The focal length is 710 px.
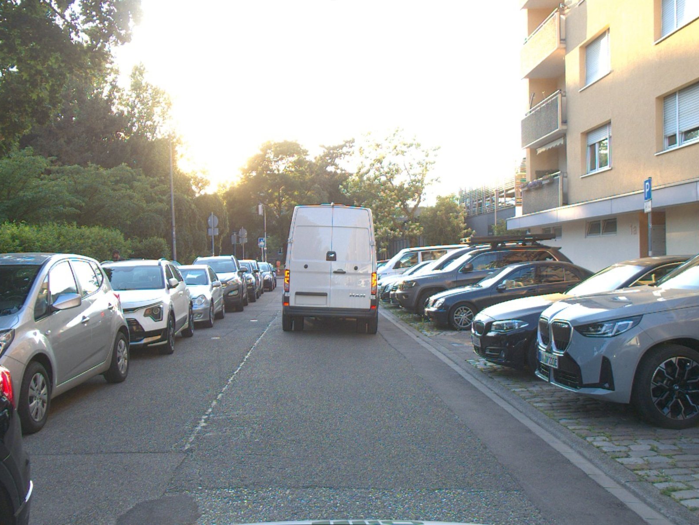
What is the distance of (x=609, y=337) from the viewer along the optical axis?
6.58 m

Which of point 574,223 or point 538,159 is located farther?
point 538,159

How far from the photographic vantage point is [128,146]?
47476mm

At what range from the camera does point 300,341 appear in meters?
13.3

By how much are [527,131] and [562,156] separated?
1803mm

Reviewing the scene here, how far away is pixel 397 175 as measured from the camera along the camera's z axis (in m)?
60.8

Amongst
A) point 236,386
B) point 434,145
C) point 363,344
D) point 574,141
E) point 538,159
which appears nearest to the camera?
point 236,386

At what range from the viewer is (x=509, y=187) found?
76.5m

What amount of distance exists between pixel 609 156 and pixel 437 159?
135 ft

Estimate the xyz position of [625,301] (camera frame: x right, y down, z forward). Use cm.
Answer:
(270, 36, 697)

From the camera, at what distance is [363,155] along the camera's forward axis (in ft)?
211

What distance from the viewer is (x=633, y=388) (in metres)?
6.47

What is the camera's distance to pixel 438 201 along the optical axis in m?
65.1

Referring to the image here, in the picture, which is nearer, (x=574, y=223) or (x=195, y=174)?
(x=574, y=223)

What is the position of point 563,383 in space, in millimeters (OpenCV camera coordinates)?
(2170, 1168, 7229)

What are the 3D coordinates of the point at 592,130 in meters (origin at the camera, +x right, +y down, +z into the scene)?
(8.02, -4.14, 23.51)

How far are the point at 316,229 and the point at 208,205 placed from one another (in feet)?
105

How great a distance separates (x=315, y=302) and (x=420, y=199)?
170ft

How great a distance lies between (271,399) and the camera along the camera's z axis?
302 inches

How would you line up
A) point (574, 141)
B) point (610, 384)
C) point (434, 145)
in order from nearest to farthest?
1. point (610, 384)
2. point (574, 141)
3. point (434, 145)

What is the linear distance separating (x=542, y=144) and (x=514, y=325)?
2065cm

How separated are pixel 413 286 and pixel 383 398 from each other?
10689mm

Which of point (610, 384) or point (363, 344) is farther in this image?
point (363, 344)
